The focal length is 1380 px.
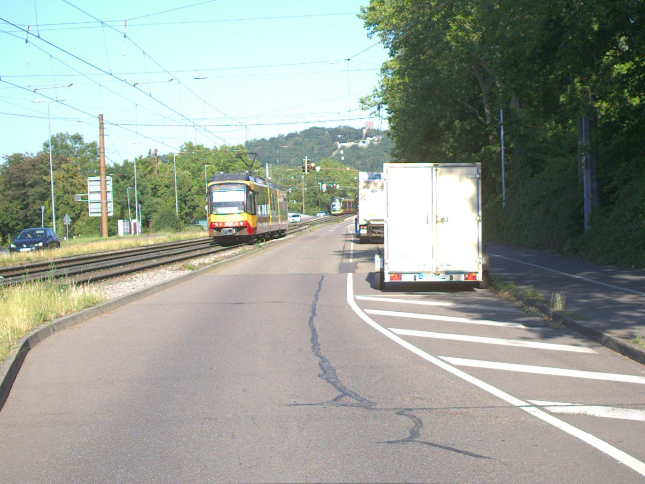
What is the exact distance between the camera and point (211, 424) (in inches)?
400

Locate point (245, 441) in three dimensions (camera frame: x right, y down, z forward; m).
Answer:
(-0.53, 1.35, 9.44)

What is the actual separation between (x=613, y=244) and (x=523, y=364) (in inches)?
883

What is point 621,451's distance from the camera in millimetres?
8828

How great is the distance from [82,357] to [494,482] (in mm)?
8139

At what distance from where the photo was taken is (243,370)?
13794 millimetres

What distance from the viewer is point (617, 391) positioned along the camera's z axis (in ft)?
39.3

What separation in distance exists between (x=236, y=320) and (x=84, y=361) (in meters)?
5.74

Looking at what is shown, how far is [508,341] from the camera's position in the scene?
16.9 metres

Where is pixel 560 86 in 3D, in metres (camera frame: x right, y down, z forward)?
(6.65, -4.31, 38.57)

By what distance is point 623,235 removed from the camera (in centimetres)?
3475

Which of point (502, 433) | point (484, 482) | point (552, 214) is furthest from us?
point (552, 214)

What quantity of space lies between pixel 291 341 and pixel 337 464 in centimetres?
853

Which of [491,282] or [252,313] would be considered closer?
[252,313]

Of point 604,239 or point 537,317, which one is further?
point 604,239

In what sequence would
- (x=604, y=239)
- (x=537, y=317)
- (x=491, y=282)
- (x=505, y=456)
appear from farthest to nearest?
1. (x=604, y=239)
2. (x=491, y=282)
3. (x=537, y=317)
4. (x=505, y=456)

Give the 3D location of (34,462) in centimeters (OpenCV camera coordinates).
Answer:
(-179, 136, 862)

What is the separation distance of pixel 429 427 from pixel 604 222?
99.9ft

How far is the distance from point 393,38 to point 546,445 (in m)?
69.7

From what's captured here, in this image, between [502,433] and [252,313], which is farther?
[252,313]

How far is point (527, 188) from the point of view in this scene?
5570 centimetres

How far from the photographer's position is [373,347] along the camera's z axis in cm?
1602

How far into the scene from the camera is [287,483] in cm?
785
